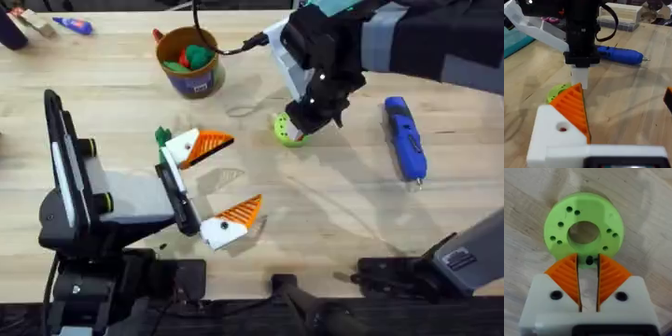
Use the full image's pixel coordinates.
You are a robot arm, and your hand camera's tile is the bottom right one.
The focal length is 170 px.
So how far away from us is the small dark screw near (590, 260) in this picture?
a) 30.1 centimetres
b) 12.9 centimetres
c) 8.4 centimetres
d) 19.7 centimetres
d
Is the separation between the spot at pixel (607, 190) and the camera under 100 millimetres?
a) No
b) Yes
a
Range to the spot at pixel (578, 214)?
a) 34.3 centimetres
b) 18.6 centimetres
b
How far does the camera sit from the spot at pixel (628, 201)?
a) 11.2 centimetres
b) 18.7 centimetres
b
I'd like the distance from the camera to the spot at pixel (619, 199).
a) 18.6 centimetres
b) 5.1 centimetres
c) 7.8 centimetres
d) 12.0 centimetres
a
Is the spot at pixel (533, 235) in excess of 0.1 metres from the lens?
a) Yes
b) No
a
